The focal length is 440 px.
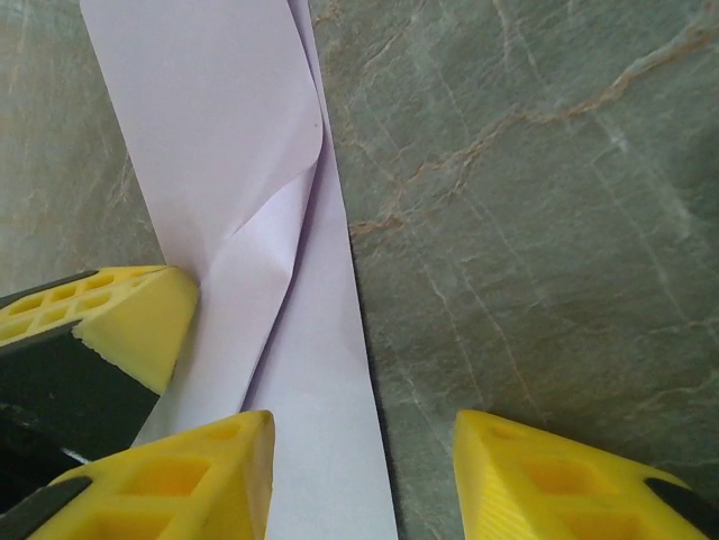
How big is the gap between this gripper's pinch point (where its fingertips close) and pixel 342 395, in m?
0.025

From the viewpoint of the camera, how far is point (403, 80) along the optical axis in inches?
3.73

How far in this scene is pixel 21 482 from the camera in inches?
5.50

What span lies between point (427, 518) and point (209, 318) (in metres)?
0.099

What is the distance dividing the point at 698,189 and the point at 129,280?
15.7cm

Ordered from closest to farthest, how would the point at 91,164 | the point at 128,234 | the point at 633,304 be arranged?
the point at 633,304 → the point at 128,234 → the point at 91,164

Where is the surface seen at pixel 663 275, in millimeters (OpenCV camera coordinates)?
(46, 1, 68)

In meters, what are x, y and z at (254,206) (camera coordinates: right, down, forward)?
(-0.034, -0.018, 0.135)

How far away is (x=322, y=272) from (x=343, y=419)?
0.040 m

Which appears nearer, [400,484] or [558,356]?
[558,356]

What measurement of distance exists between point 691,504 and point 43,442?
0.166 m

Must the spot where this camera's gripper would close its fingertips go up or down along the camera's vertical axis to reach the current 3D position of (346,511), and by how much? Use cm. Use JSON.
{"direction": "down", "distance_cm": 3.3}

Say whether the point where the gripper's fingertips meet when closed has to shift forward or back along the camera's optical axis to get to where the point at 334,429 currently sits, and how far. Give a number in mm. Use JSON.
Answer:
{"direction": "forward", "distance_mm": 28}

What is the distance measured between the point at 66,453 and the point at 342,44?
15.0cm

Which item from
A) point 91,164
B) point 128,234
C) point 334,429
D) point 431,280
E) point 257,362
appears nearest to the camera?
point 431,280

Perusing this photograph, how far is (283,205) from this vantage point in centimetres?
12.3

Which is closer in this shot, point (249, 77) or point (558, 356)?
point (558, 356)

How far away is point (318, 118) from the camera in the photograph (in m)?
0.113

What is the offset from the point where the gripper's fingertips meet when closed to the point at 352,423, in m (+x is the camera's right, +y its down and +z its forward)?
(-0.004, 0.007, 0.024)

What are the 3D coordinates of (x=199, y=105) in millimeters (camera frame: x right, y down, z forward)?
(-56, -55, 149)

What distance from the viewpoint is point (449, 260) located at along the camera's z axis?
92mm

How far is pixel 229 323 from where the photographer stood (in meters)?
0.150

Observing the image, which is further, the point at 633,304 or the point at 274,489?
the point at 274,489

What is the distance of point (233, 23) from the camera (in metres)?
0.132

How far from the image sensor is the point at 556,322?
0.079 m

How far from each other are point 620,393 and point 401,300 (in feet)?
0.153

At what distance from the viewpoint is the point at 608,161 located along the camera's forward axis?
0.071 meters
